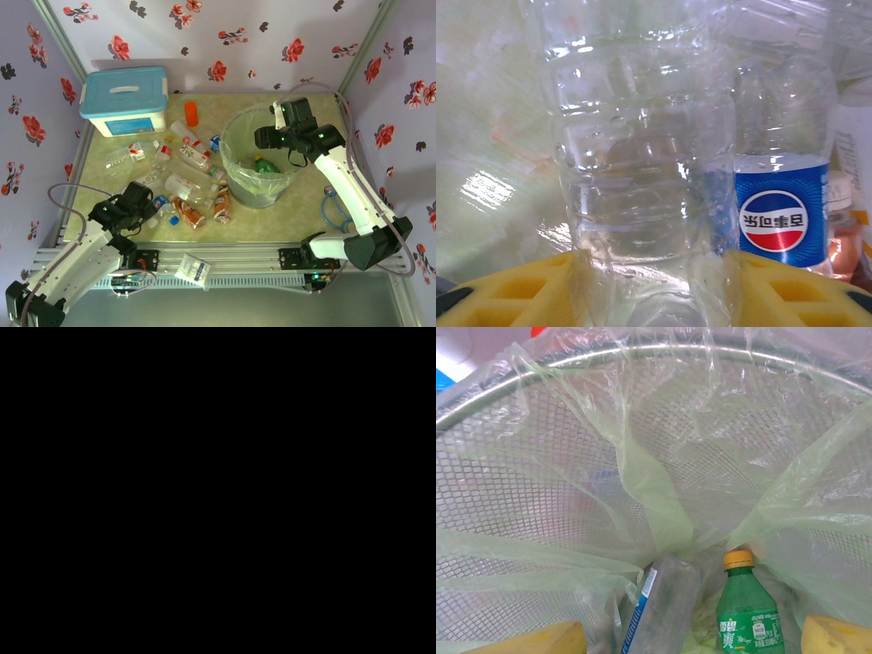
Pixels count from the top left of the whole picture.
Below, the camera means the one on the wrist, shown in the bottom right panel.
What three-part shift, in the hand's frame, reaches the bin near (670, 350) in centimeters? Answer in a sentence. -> In the end effector's own frame, reaching the bin near (670, 350) takes a move of 0.8 cm left, 7.9 cm up and 4.4 cm forward.
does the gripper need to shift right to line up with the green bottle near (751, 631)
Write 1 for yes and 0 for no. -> 1
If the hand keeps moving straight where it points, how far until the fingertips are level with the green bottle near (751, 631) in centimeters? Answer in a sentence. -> The forward distance from the fingertips along the gripper's axis to the green bottle near (751, 631) is 13.7 cm.
